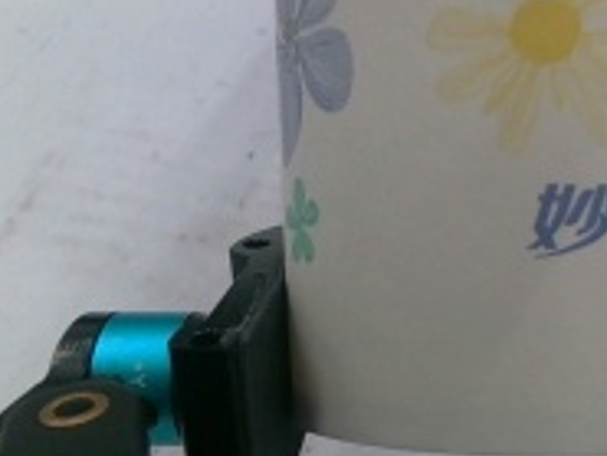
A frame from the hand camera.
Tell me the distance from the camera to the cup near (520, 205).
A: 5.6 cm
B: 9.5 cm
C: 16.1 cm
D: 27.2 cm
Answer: A
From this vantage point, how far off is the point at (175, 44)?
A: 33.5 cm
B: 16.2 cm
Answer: A
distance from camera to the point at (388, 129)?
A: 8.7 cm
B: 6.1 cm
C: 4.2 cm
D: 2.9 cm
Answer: B
